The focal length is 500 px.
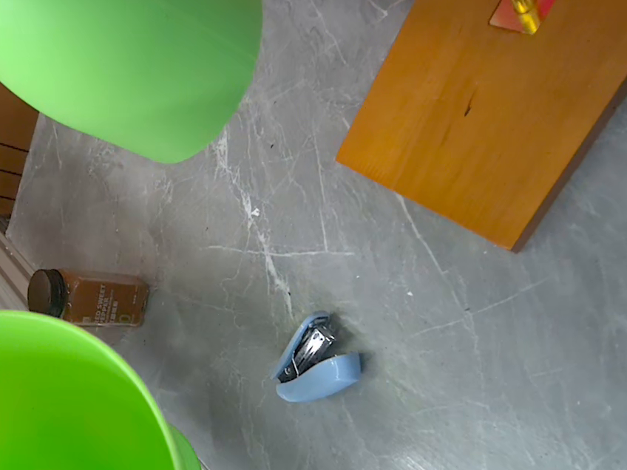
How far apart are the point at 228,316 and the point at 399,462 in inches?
6.52

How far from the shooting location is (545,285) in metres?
0.30

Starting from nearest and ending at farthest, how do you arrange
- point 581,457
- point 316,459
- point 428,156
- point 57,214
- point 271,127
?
1. point 581,457
2. point 428,156
3. point 316,459
4. point 271,127
5. point 57,214

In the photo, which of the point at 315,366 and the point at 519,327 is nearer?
the point at 519,327

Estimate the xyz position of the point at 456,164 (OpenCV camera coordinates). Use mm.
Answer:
(74, -35, 314)

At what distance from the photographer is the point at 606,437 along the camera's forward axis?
27.9cm

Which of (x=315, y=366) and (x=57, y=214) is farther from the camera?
(x=57, y=214)

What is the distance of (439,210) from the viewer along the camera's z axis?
12.39 inches

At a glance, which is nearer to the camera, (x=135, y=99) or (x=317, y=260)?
(x=135, y=99)

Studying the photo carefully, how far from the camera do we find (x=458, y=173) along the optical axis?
0.31 m

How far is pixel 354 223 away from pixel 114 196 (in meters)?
0.28

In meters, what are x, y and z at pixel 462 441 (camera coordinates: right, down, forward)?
(0.082, 0.114, 0.308)

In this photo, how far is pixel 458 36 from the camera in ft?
1.07

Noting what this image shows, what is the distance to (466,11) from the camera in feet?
1.07

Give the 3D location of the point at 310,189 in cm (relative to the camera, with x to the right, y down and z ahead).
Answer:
(-0.7, -3.0, 38.4)

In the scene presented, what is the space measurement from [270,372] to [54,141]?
16.31 inches

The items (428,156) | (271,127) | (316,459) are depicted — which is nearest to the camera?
(428,156)

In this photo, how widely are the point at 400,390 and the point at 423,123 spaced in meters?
0.15

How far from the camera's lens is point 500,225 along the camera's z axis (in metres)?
0.30

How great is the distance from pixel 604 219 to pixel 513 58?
0.295 ft

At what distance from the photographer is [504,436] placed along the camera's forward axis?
0.981 feet

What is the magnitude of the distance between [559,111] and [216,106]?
0.613 feet

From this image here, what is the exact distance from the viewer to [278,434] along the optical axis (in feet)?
1.20
